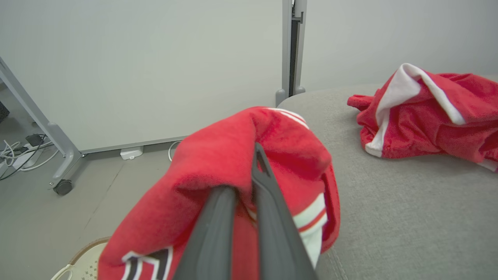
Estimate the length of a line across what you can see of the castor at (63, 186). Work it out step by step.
True size ≈ 6.9 cm
Endpoints: (57, 193), (70, 180)
Size in pixels = √((70 − 57)² + (193 − 180)²) = 18 px
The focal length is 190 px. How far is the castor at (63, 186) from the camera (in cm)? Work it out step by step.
Distance = focal length × true size ÷ size in pixels = 190 × 6.9 ÷ 18 = 72.8 cm
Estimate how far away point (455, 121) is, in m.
0.186
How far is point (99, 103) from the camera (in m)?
0.728
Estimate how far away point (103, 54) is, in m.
0.625
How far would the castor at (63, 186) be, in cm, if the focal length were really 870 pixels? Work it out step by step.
Distance = focal length × true size ÷ size in pixels = 870 × 6.9 ÷ 18 = 333.5 cm
